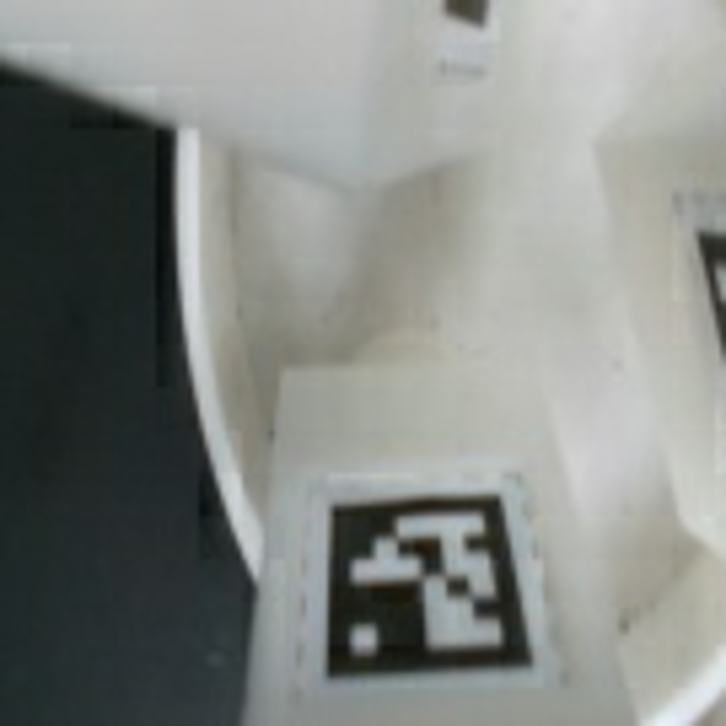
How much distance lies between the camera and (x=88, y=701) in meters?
0.17

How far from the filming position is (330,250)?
0.15 metres

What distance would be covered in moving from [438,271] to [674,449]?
44 mm

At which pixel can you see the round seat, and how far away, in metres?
(244, 287), 0.151 metres

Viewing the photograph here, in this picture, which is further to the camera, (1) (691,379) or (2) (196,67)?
(1) (691,379)

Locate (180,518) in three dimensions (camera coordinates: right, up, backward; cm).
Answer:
(-3.5, -1.7, -16.4)

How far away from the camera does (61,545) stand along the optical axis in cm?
16.6

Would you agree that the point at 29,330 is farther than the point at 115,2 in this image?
Yes

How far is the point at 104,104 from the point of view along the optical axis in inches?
6.10

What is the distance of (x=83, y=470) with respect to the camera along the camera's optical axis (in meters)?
0.16

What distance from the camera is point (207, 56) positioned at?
65 mm

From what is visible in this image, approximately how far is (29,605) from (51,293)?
36 millimetres

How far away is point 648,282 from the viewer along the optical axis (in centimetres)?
11.8

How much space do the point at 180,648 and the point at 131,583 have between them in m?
0.01

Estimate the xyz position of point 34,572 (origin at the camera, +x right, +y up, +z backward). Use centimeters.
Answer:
(-6.4, -2.3, -16.8)

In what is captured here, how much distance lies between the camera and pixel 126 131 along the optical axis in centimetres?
15.5

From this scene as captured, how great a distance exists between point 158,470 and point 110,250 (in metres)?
0.03

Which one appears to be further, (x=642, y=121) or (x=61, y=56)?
(x=642, y=121)
